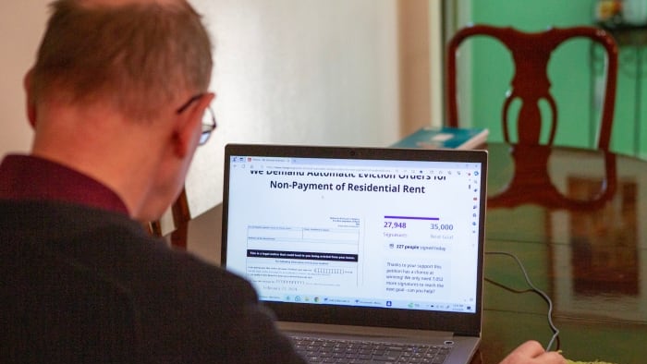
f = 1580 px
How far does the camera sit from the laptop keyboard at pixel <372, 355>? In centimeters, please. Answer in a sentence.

The laptop keyboard at pixel <372, 355> sits about 222 cm away.

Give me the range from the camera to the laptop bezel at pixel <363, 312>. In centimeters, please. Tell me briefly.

Somewhere near 231 cm.

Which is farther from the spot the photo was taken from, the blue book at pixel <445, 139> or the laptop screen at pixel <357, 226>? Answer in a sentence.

I think the blue book.

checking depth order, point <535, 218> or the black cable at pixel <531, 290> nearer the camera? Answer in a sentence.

The black cable at pixel <531, 290> is closer to the camera.

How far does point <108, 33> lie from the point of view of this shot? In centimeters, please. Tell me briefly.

174 cm, roughly.

